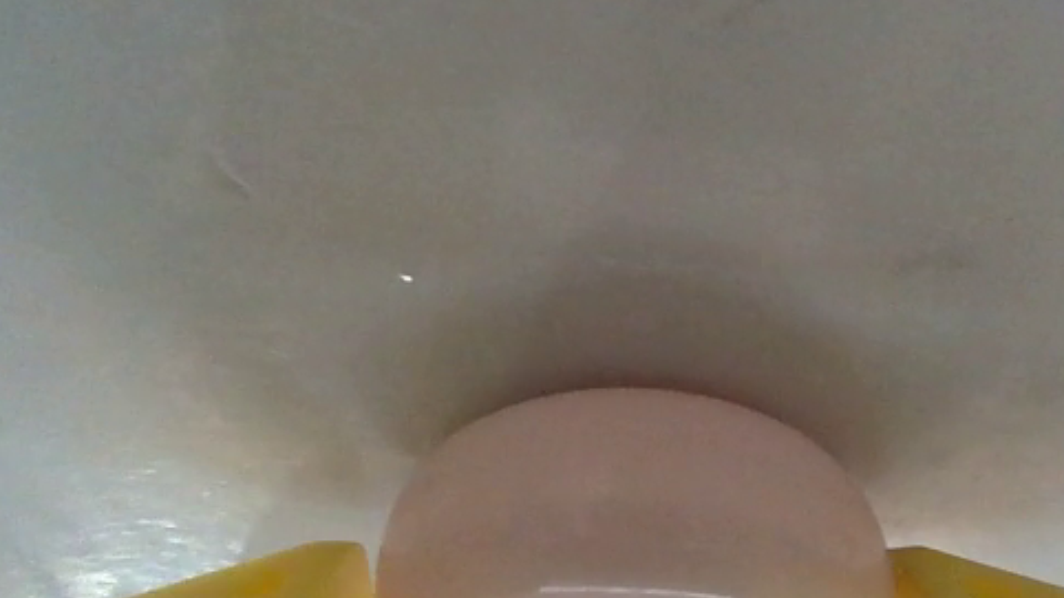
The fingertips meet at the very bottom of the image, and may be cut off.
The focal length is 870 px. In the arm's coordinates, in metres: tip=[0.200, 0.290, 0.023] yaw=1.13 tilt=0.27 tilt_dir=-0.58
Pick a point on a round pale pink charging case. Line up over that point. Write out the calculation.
Round pale pink charging case: pixel (623, 568)
Spot straight below the gripper: (623, 586)
Gap right in the image ≈ 0.001 m
Gap up in the image ≈ 0.025 m
Image right, in the arm's axes = (cos(yaw), sin(yaw)) = (cos(1.13), sin(1.13)) = (0.427, 0.904)
Image up, in the arm's axes = (-sin(yaw), cos(yaw)) = (-0.904, 0.427)
Move = gap right * image right + gap up * image up = 0.001 * (0.427, 0.904) + 0.025 * (-0.904, 0.427) = (-0.022, 0.012) m
New position = tip + move = (0.200, 0.290) + (-0.022, 0.012) = (0.178, 0.302) m
Length of the move = sqrt((-0.022)^2 + 0.012^2) = 0.025 m
Lined up before moving (within 0.02 m)? 0.025 >= 0.02, so no
